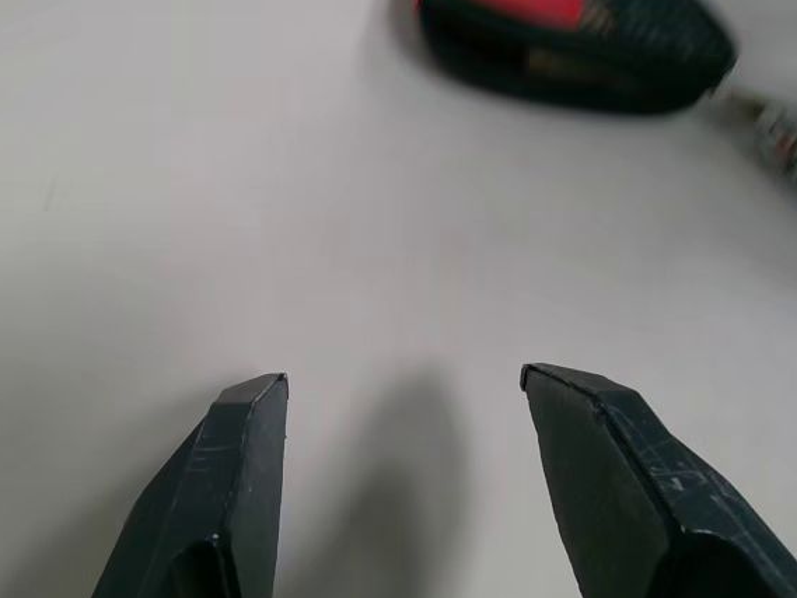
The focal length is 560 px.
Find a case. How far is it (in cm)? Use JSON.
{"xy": [576, 37], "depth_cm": 18.5}
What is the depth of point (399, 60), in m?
0.200
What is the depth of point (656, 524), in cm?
6.2
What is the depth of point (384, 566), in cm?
11.0
